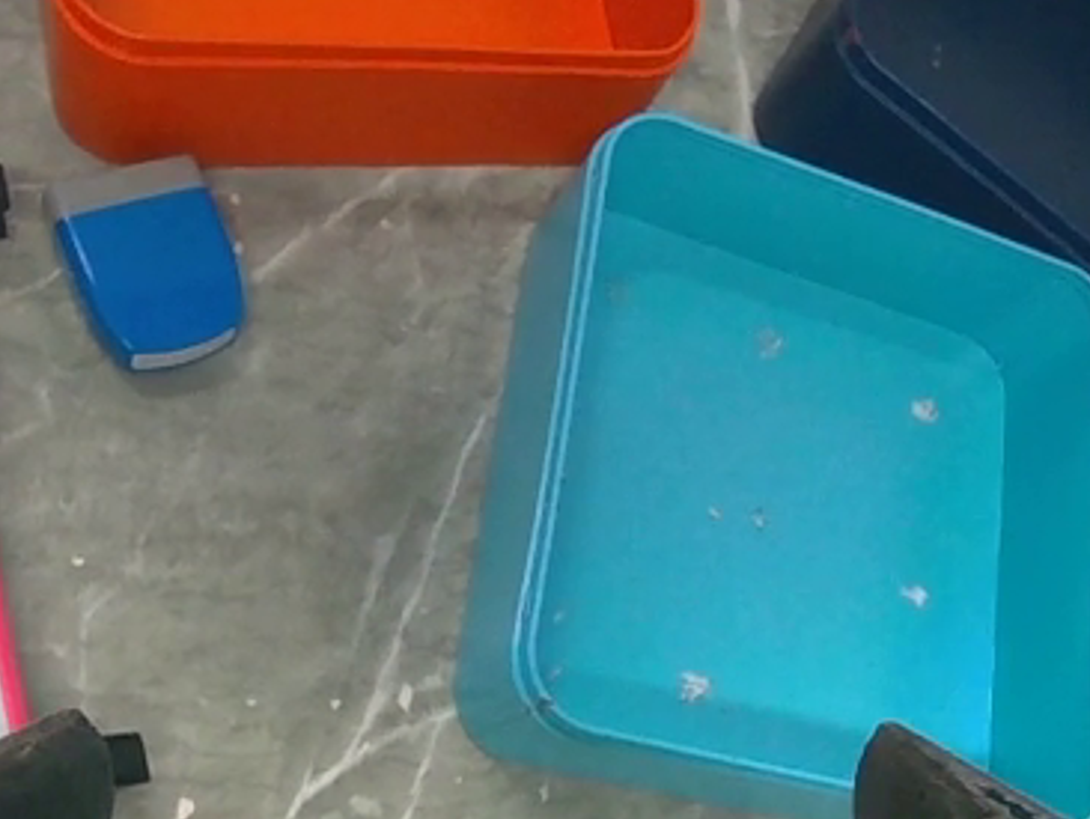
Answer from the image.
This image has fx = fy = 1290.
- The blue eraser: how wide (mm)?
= 43
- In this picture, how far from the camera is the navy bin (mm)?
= 517
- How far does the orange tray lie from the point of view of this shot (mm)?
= 348
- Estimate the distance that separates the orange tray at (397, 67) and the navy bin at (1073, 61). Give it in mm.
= 315
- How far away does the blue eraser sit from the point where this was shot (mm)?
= 346
